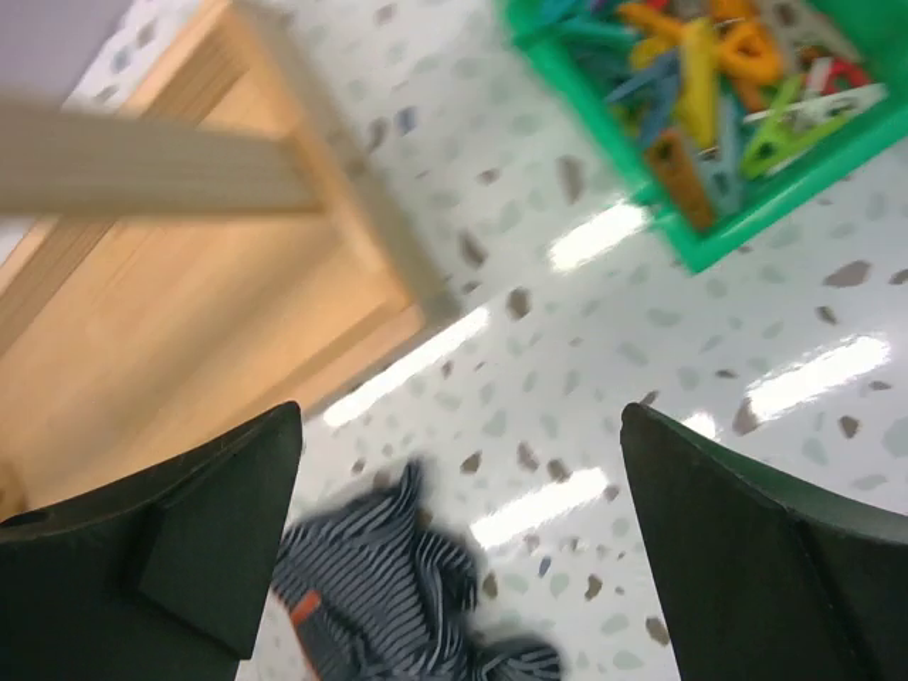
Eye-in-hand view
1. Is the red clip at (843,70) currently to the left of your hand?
No.
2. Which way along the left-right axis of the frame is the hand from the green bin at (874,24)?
left
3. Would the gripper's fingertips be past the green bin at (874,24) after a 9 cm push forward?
No.
